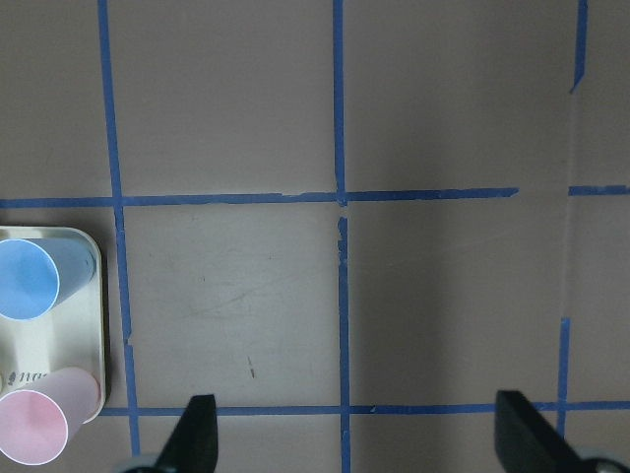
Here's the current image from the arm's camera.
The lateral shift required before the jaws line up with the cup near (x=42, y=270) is 0.309 metres to the left.
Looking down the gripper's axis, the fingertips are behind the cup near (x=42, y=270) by 0.324 metres.
